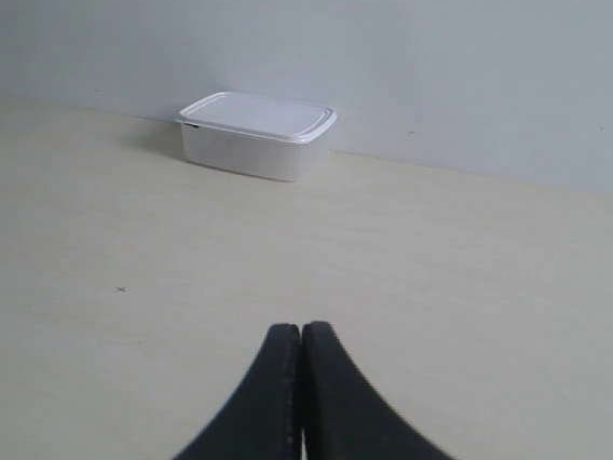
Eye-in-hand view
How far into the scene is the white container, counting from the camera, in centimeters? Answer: 63.0 centimeters
